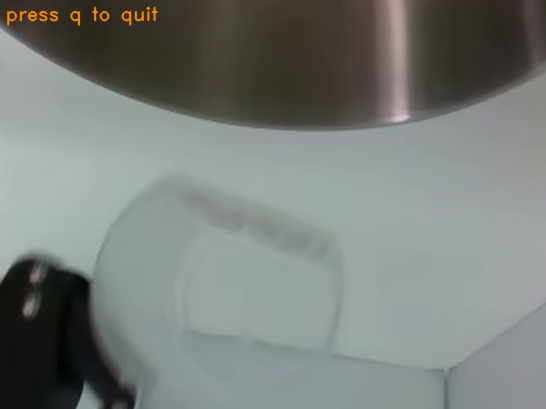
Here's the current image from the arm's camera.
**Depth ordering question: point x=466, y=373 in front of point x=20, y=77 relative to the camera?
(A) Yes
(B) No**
B

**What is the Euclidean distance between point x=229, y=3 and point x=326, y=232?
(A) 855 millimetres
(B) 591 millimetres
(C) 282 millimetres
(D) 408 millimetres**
C

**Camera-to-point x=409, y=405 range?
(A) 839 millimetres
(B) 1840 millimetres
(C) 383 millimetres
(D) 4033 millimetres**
A

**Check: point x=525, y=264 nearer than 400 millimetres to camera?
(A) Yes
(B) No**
B

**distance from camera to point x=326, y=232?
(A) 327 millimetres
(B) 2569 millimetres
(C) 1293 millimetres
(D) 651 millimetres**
D

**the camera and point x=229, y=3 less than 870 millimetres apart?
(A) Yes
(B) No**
A

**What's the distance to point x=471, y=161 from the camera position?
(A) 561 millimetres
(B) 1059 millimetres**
A

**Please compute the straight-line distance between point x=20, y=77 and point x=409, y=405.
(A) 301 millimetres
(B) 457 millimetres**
B

